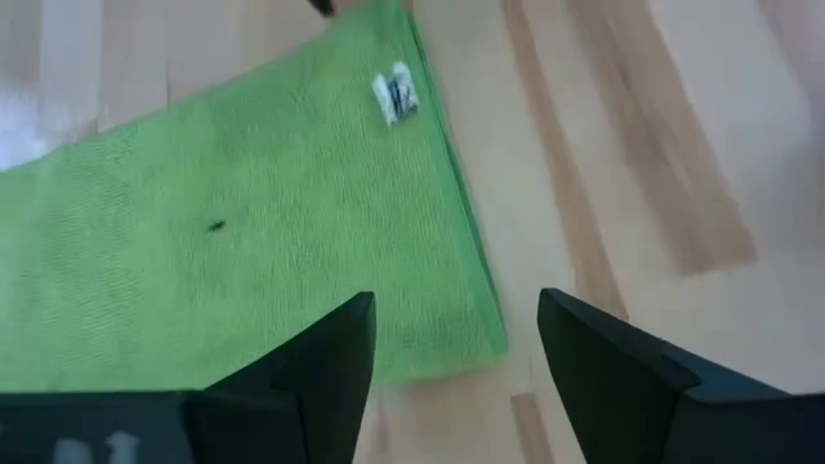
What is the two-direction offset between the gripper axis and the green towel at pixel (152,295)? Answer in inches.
Shift 5.0in to the left and 1.3in down.
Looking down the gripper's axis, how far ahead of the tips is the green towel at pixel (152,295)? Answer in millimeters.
Still 67mm.
